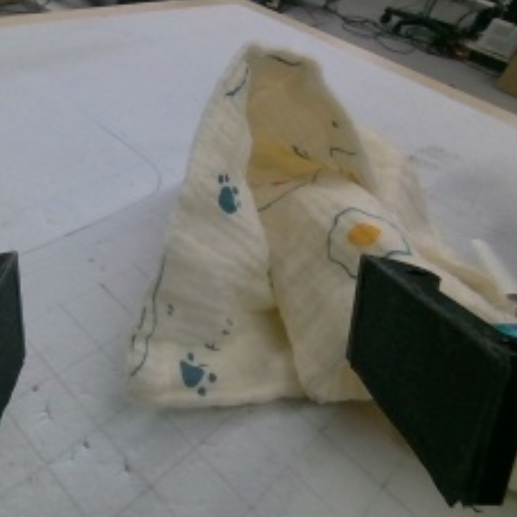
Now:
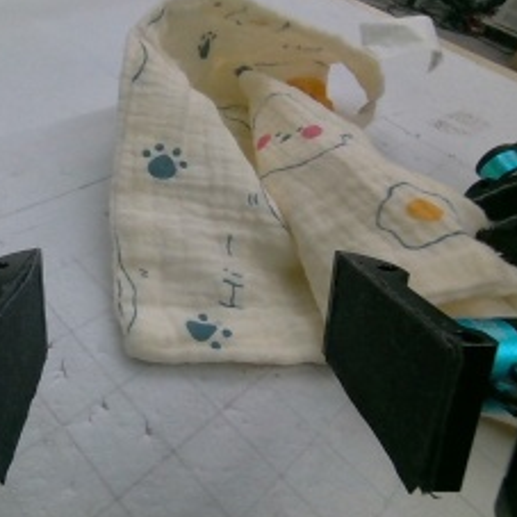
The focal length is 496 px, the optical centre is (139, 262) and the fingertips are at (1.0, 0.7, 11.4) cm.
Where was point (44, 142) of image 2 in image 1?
[33, 193]
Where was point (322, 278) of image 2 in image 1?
[296, 317]
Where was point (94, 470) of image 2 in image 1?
[76, 506]
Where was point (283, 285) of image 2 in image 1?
[259, 326]
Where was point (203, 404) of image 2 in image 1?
[179, 440]
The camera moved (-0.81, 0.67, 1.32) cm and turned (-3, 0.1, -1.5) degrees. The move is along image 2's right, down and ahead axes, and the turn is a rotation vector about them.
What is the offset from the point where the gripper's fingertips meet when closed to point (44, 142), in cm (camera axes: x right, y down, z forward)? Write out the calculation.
Same point in image 1: (33, 193)
Lens distortion: small
Without the rotation = (33, 193) rotated by (3, -0.1, 1.5) degrees = (33, 163)
Disparity in y = 163 - 142 = 21 px
Pixels from centre = 163 - 262 = -99 px
Depth = (focal length · move down - pixels from centre · move ahead) / disparity = (496 · 0.67 - (-99) · 1.32) / 21 = (332.32 - (-130.68)) / 21 = 463 / 21 = 22.0 cm
Right of the camera = (x - centre x) · depth / focal length = (44 - 139) · 22.0 / 496 = -4.2 cm
Down from the camera = (y - centre y) · depth / focal length = (142 - 262) · 22.0 / 496 = -5.3 cm
From the fingertips = (right, down, depth) - fingertips = (-4.2, -5.3, 22.0) - (1.0, 0.7, 11.4) = (-5.2, -6.0, 10.6) cm
Is that point where the fingertips would close? no
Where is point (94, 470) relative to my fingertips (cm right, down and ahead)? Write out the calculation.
Same point in image 1: (76, 506)
Lens distortion: small
Without the rotation = (76, 506) rotated by (3, -0.1, 1.5) degrees = (71, 473)
Disparity in x = 71 - 94 = -23 px
Pixels from centre = 71 - 139 = -68 px
Depth = (focal length · move right - pixels from centre · move ahead) / disparity = (496 · (-0.81) - (-68) · 1.32) / (-23) = (-401.76 - (-89.76)) / (-23) = -312 / (-23) = 13.6 cm
Right of the camera = (x - centre x) · depth / focal length = (94 - 139) · 13.6 / 496 = -1.2 cm
Down from the camera = (y - centre y) · depth / focal length = (470 - 262) · 13.6 / 496 = 5.7 cm
From the fingertips = (right, down, depth) - fingertips = (-1.2, 5.7, 13.6) - (1.0, 0.7, 11.4) = (-2.2, 5.0, 2.2) cm
Is that point where the fingertips would close? no
